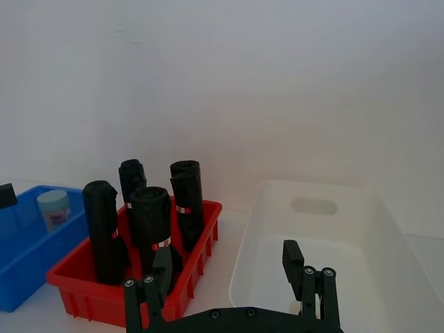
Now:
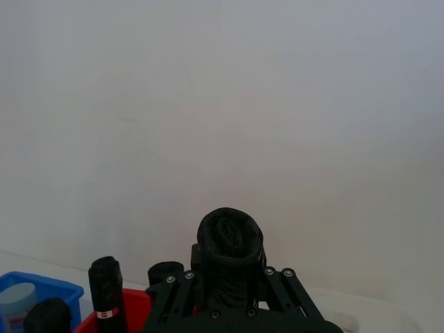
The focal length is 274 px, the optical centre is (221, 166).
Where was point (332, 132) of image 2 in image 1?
[322, 52]
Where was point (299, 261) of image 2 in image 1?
[289, 167]
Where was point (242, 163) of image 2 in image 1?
[243, 82]
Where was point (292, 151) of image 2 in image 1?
[287, 70]
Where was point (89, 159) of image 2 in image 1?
[100, 85]
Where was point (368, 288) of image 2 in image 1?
[343, 185]
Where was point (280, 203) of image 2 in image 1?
[275, 117]
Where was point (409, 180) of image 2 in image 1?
[381, 92]
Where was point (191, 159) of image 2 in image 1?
[197, 81]
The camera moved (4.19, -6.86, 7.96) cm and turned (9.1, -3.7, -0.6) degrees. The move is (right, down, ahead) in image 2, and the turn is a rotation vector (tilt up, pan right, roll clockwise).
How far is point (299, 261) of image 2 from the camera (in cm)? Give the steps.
Match in image 1: (289, 167)
Lens distortion: small
With the camera's turn undone = (289, 167) rotated by (-9.1, 3.7, 0.6) degrees = (309, 212)
Disparity in y = 212 - 261 = -49 px
Pixels from centre = 212 - 166 = 46 px
Depth = (focal length × move down - pixels from centre × move ahead) / disparity = (274 × (-6.86) - 46 × 7.96) / (-49) = (-1879.64 - 366.16) / (-49) = -2245.8 / (-49) = 45.8 cm
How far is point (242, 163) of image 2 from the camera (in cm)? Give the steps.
Match in image 1: (243, 82)
Lens distortion: small
With the camera's turn undone = (243, 82) rotated by (-9.1, 3.7, 0.6) degrees = (261, 128)
Disparity in y = 128 - 163 = -35 px
Pixels from centre = 128 - 166 = -38 px
Depth = (focal length × move down - pixels from centre × move ahead) / disparity = (274 × (-6.86) - (-38) × 7.96) / (-35) = (-1879.64 - (-302.48)) / (-35) = -1577.16 / (-35) = 45.1 cm
